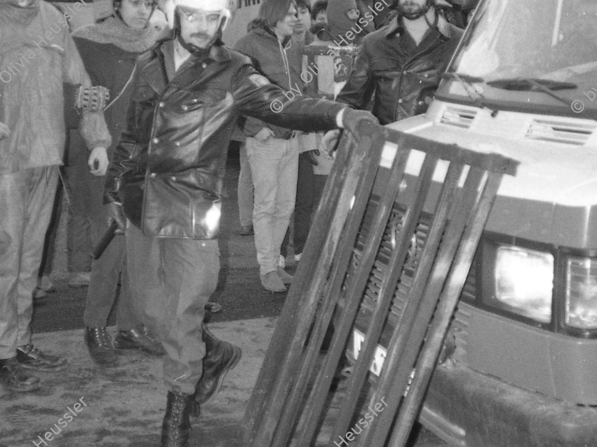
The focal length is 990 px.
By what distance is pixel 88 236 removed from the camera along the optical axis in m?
8.11

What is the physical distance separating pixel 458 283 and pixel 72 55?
337 cm

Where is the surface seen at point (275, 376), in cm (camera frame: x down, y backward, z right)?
(61, -394, -9)

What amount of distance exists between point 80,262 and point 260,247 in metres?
1.56

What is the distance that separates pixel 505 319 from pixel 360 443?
2.10ft

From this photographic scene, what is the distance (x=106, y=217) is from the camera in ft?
17.8

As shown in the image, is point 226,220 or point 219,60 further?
point 226,220

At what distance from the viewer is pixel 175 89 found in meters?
4.34

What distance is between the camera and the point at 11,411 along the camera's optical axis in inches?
202

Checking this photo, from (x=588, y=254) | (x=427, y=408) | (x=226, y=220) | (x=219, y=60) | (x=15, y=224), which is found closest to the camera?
(x=588, y=254)

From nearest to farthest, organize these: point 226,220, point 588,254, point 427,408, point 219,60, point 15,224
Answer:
point 588,254 < point 427,408 < point 219,60 < point 15,224 < point 226,220

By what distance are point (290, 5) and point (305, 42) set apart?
164 centimetres

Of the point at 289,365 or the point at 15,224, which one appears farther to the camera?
the point at 15,224

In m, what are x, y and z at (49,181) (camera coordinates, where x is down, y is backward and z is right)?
(-0.24, -5.67, -1.41)

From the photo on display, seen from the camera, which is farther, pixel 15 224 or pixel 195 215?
pixel 15 224

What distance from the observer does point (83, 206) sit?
760 cm

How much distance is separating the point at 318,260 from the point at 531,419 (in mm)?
1088

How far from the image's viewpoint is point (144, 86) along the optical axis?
444 cm

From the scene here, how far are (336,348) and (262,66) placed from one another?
4527 mm

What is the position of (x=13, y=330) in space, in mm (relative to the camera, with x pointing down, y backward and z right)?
(591, -5497, -1571)

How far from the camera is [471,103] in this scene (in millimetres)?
4138

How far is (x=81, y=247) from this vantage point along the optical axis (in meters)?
8.15

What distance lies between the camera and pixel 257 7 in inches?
446
